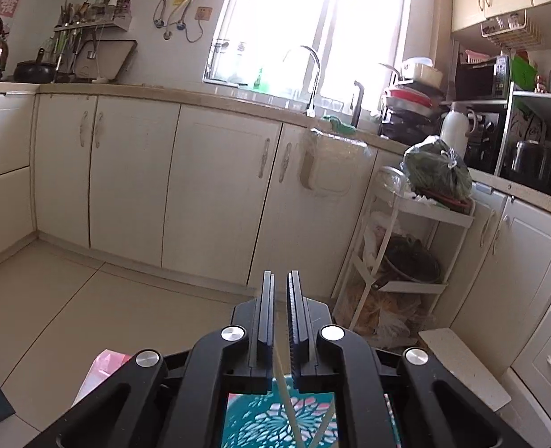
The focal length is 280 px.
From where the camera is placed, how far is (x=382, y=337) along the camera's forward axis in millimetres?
896

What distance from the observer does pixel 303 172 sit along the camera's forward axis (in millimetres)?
907

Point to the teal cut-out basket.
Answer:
(274,432)

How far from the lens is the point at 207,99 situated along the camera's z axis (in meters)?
0.862

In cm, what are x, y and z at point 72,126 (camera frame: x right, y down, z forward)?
(-83.2, -38.3, 84.2)

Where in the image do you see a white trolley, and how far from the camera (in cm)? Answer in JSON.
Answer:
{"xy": [414, 287], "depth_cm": 86.5}

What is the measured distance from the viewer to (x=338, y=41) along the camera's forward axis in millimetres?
1330

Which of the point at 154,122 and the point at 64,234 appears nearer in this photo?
the point at 154,122

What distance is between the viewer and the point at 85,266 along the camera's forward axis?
101.2cm

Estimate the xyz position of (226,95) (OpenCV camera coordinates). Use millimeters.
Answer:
(-268, -692, 1354)

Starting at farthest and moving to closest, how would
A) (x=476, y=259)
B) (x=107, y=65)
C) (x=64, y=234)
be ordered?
(x=107, y=65), (x=64, y=234), (x=476, y=259)

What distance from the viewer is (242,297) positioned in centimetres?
114.2

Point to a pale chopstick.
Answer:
(287, 401)

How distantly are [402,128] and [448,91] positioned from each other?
1.227 ft

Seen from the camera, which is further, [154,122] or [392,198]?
[154,122]

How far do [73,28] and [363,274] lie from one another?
1.969m

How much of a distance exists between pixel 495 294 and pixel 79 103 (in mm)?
1668

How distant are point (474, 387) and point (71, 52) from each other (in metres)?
2.286

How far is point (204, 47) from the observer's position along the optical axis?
4.053 feet

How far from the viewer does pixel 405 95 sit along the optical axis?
3.573ft
